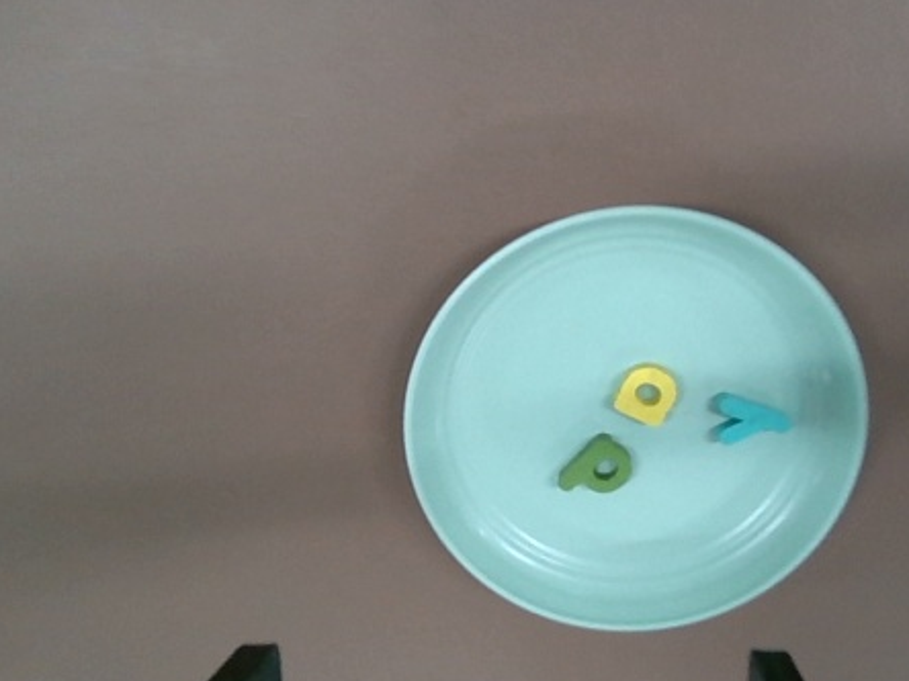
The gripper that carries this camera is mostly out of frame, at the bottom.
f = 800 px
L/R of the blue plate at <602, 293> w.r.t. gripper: Right.
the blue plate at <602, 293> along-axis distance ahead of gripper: 7.3 inches.
